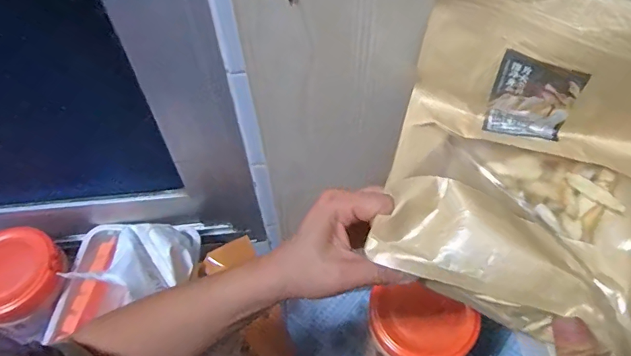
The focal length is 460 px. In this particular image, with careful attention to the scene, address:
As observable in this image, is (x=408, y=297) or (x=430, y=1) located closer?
(x=430, y=1)

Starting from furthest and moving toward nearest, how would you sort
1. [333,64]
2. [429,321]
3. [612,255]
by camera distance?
[429,321] → [333,64] → [612,255]

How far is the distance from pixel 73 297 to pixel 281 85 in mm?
462

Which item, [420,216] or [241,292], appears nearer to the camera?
[420,216]

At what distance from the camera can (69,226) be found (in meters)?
0.71

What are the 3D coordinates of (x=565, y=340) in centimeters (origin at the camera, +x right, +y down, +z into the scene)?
(15.4, 10.0, 28.2)

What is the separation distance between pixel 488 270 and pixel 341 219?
102 millimetres

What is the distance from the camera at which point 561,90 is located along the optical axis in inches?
12.19

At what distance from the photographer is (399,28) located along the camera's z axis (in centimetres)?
33.7

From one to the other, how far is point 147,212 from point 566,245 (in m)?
0.57

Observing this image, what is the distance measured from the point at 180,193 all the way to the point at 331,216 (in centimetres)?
39.1

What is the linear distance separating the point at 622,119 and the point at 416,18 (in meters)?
0.16

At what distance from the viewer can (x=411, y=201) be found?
0.31 m

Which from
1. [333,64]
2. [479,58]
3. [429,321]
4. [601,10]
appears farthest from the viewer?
[429,321]

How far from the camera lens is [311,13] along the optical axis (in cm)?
32.1

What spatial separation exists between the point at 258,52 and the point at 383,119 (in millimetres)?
125

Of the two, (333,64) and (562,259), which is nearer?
(562,259)

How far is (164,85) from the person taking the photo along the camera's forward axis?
1.712 ft

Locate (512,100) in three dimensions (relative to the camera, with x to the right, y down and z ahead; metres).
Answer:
(0.142, -0.056, 0.333)

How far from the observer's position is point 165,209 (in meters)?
0.69

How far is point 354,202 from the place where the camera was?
326 mm

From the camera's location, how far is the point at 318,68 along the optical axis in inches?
14.22

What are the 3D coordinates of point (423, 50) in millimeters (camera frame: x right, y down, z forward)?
(81, -96, 346)
